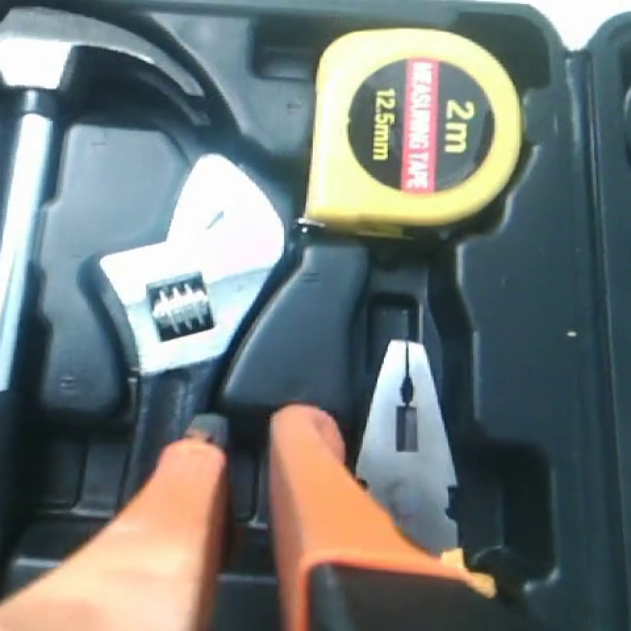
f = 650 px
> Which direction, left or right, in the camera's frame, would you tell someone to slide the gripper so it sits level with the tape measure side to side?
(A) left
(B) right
B
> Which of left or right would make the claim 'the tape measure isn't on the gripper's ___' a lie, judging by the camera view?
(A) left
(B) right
B
